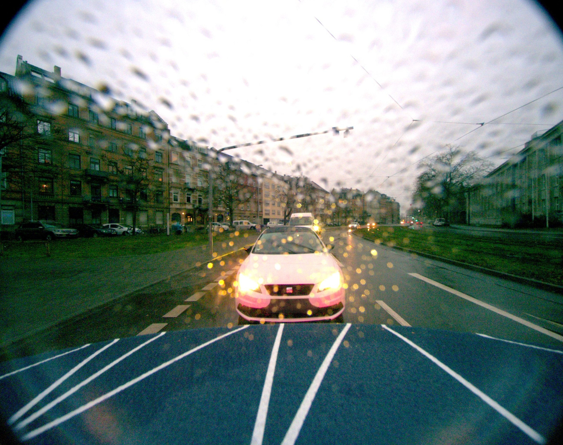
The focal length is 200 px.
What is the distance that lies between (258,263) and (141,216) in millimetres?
37152

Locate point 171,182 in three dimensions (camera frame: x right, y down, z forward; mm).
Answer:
(-20585, -7768, 36447)

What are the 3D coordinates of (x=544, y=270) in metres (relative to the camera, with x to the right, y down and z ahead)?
(7.58, 1.34, 5.73)

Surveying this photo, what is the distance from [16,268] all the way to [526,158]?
55124mm

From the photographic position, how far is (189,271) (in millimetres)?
7215

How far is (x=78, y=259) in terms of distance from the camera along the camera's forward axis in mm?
8618

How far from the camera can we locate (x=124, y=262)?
808 cm

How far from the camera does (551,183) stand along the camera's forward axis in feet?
84.2

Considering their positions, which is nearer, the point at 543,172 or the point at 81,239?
the point at 81,239

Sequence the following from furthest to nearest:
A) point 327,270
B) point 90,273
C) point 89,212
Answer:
1. point 89,212
2. point 90,273
3. point 327,270

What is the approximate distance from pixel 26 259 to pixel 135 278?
7.11 metres

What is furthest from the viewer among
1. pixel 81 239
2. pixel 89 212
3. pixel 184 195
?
pixel 184 195

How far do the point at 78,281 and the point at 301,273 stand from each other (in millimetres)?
6706

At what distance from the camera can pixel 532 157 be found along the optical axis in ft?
100

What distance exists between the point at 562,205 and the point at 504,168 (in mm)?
22052

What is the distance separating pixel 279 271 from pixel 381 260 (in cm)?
638

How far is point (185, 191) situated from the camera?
38.7 m

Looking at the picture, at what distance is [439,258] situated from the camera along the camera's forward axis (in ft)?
25.1

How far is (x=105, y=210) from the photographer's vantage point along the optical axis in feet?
94.2

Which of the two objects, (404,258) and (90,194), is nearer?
(404,258)

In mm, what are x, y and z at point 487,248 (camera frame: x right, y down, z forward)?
(10385, 1222, 10039)

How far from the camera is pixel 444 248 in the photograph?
34.7ft

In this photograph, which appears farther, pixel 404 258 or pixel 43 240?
pixel 43 240
